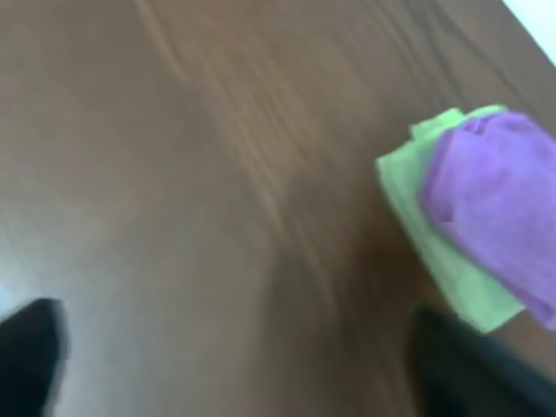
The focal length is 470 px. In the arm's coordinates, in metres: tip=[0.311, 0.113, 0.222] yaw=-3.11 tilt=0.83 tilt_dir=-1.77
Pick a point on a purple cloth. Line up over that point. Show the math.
Purple cloth: pixel (519, 202)
Where the gripper would land: (143, 325)
Gap right in the image: about 0.246 m
Gap up in the image: about 0.082 m
Image right, in the arm's axes = (cos(yaw), sin(yaw)) = (cos(-3.11), sin(-3.11)) = (-1.000, -0.032)
Image up, in the arm's axes = (-sin(yaw), cos(yaw)) = (0.032, -1.000)
Move = gap right * image right + gap up * image up = 0.246 * (-1.000, -0.032) + 0.082 * (0.032, -1.000) = (-0.243, -0.090) m
Target = tip + move = (0.311, 0.113) + (-0.243, -0.090) = (0.068, 0.023) m
Distance to move = sqrt((-0.243)^2 + (-0.090)^2) = 0.259 m
Lined up before moving (within 0.02 m)? 0.259 >= 0.02, so no
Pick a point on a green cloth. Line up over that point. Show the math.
Green cloth: pixel (477, 295)
Where the gripper would land: (143, 325)
Gap right in the image: about 0.243 m
Gap up in the image: about 0.022 m
Image right, in the arm's axes = (cos(yaw), sin(yaw)) = (cos(-3.11), sin(-3.11)) = (-1.000, -0.032)
Image up, in the arm's axes = (-sin(yaw), cos(yaw)) = (0.032, -1.000)
Move = gap right * image right + gap up * image up = 0.243 * (-1.000, -0.032) + 0.022 * (0.032, -1.000) = (-0.242, -0.030) m
Target = tip + move = (0.311, 0.113) + (-0.242, -0.030) = (0.069, 0.083) m
Distance to move = sqrt((-0.242)^2 + (-0.030)^2) = 0.244 m
Lined up before moving (within 0.02 m)? 0.244 >= 0.02, so no
